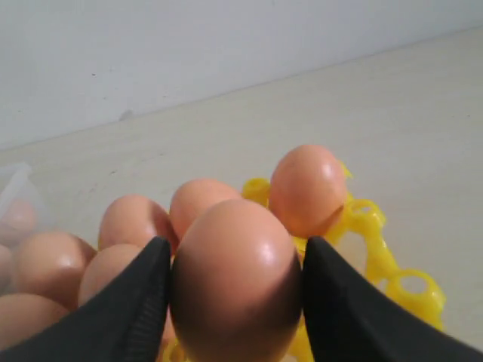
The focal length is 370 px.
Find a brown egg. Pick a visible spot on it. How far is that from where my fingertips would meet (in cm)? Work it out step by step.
Where the fingertips would meet: at (238, 265), depth: about 12.0 cm
Brown egg: at (237, 305), depth: about 9.2 cm
Ahead = object depth - fingertip depth = 9.2 - 12.0 = -2.8 cm
Right of the fingertips: about 0.0 cm
Down from the fingertips: about 0.2 cm
Total distance = sqrt(ahead^2 + right^2 + down^2) = sqrt((-2.8)^2 + 0.0^2 + 0.2^2) = 2.8 cm
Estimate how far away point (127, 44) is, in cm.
42.6
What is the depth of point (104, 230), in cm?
20.5
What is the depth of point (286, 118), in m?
0.373
